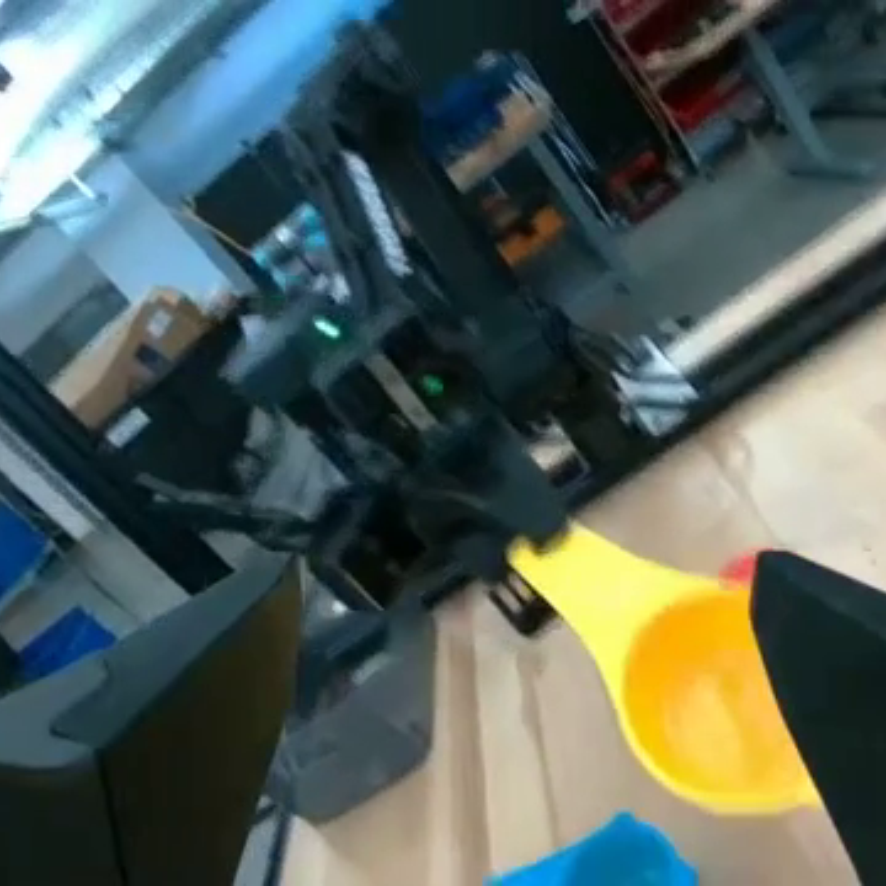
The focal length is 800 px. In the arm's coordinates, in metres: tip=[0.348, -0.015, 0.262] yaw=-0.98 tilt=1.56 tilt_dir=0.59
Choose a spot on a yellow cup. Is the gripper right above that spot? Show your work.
Yellow cup: at (658, 618)
Spot straight below the gripper: below the picture
Gap right in the picture ~ -0.010 m
Gap up in the picture ~ 0.131 m
Picture right, in the arm's axes = (cos(yaw), sin(yaw)) = (cos(-0.98), sin(-0.98)) = (0.557, -0.830)
Picture up, in the arm's axes = (-sin(yaw), cos(yaw)) = (0.830, 0.557)
Move = gap right * picture right + gap up * picture up = -0.010 * (0.557, -0.830) + 0.131 * (0.830, 0.557) = (0.103, 0.081) m
New position = tip + move = (0.348, -0.015) + (0.103, 0.081) = (0.451, 0.066) m
Length of the move = sqrt(0.103**2 + 0.081**2) = 0.131 m
Lined up (within 0.02 m)? 0.131 >= 0.02, so no
